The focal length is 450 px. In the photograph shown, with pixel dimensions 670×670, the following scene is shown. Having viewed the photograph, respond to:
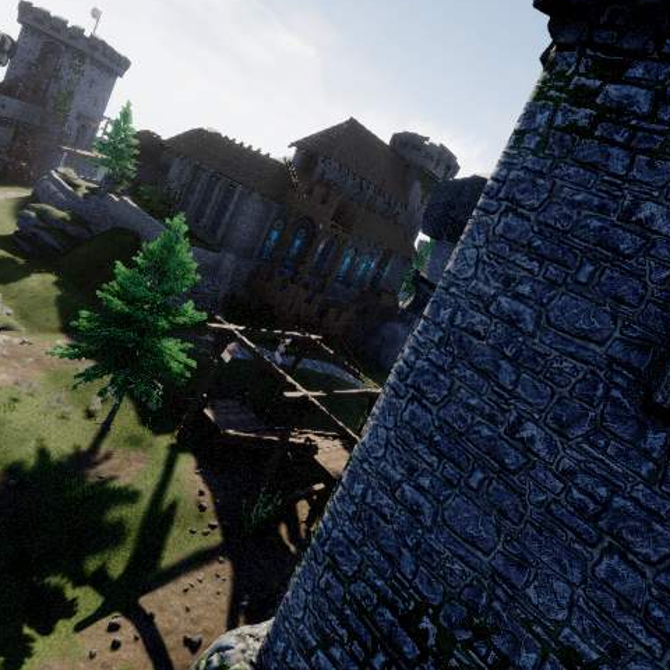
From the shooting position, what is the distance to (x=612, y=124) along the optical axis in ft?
20.0

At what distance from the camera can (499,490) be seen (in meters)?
6.90

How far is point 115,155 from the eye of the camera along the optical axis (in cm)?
4646

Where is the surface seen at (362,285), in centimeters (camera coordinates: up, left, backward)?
(617, -348, -5331)

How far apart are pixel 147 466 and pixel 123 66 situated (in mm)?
80514

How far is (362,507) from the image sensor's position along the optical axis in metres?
8.48

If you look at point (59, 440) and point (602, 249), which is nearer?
point (602, 249)

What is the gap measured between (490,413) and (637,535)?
93.3 inches

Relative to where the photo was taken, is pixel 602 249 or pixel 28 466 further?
pixel 28 466

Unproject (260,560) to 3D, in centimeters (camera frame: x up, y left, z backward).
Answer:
(-906, 291, -1963)

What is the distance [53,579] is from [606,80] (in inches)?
812

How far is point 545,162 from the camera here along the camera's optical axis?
22.0 feet

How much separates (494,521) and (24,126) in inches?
3239

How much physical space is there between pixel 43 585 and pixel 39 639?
2.04 m

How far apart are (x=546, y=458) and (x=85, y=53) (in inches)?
3371

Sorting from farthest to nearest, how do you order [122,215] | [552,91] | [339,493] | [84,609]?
[122,215]
[84,609]
[339,493]
[552,91]

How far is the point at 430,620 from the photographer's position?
24.6 ft

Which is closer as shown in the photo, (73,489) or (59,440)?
(73,489)

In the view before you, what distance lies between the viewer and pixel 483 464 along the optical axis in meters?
7.08

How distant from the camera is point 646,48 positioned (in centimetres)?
583

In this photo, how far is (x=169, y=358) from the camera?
2193cm

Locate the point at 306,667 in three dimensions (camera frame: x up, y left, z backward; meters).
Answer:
(-6.09, 0.46, -9.02)

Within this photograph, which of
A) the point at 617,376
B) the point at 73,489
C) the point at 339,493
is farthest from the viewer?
the point at 73,489
